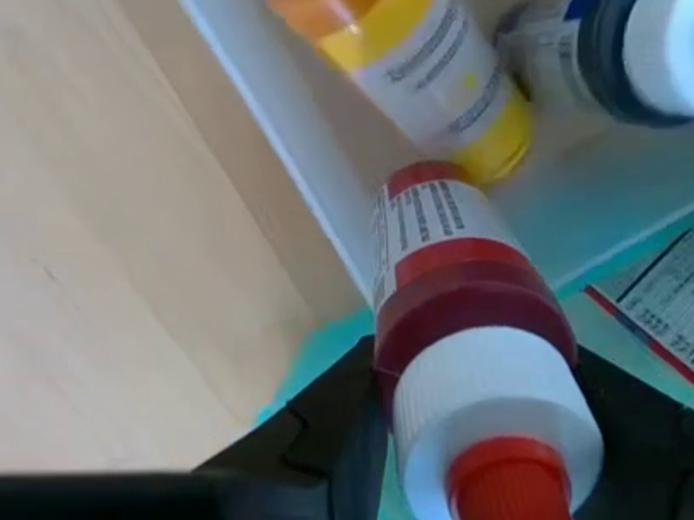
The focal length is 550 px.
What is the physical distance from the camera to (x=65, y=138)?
0.608 ft

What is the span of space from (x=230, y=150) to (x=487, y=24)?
92 mm

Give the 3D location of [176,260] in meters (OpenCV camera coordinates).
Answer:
(-0.057, 0.000, 0.197)

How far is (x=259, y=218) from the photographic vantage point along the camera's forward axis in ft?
0.633

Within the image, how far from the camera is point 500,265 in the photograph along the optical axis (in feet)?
0.293

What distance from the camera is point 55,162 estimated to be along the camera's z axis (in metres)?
0.187

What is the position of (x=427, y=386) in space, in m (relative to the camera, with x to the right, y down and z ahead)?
(0.011, 0.017, 0.073)

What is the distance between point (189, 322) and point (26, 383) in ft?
0.204

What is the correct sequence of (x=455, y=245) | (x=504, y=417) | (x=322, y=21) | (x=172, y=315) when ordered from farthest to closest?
(x=172, y=315) → (x=322, y=21) → (x=455, y=245) → (x=504, y=417)

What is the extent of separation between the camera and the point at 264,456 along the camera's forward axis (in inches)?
2.48

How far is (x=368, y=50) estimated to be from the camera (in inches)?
5.01

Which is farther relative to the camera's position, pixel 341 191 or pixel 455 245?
pixel 341 191

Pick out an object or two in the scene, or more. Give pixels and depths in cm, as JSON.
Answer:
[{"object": "red-capped bottle", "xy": [463, 340], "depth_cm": 7.5}]

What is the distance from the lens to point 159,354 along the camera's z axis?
0.208 meters

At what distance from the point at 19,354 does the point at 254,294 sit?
84 mm

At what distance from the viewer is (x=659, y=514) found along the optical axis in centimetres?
5.9

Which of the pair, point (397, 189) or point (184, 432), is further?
point (184, 432)

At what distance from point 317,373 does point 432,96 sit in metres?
0.105
